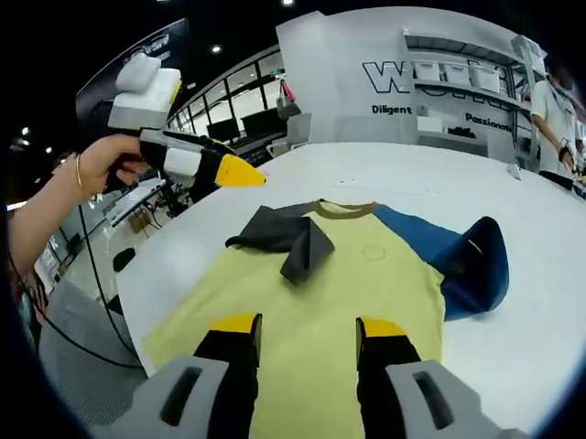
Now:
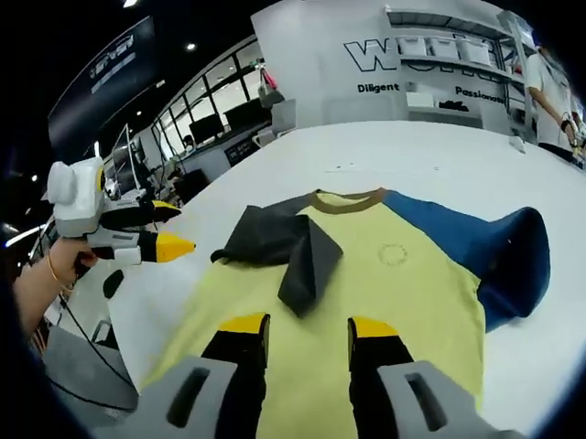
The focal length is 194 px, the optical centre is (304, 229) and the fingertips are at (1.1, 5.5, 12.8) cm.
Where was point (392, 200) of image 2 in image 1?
[381, 212]
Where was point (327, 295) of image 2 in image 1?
[318, 277]
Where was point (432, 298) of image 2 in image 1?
[401, 286]
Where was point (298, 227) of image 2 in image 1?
[302, 224]
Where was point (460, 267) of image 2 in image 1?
[427, 265]
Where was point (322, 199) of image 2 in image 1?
[324, 207]
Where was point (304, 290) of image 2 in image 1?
[301, 269]
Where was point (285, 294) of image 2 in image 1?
[285, 271]
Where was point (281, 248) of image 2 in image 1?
[285, 238]
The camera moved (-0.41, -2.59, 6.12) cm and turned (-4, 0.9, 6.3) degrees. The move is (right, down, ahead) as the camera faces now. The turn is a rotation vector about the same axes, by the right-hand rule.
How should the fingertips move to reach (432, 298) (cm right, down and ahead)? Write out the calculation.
In image 1: (401, 286)
Lens distortion: too large to triangulate
Depth ≈ 15.1 cm
Right of the camera ≈ 12.6 cm
Down from the camera ≈ 6.8 cm
Offset = (right, down, depth) - fingertips = (12.6, 6.8, 15.1) - (1.1, 5.5, 12.8) = (11.5, 1.3, 2.3) cm
If I closed now, would that point be between the fingertips? no
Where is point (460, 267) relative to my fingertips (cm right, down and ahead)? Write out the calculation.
In image 1: (427, 265)
Lens distortion: too large to triangulate
Depth ≈ 15.7 cm
Right of the camera ≈ 16.9 cm
Down from the camera ≈ 4.1 cm
Offset = (right, down, depth) - fingertips = (16.9, 4.1, 15.7) - (1.1, 5.5, 12.8) = (15.8, -1.4, 2.9) cm
If I closed now, would that point be between the fingertips? no
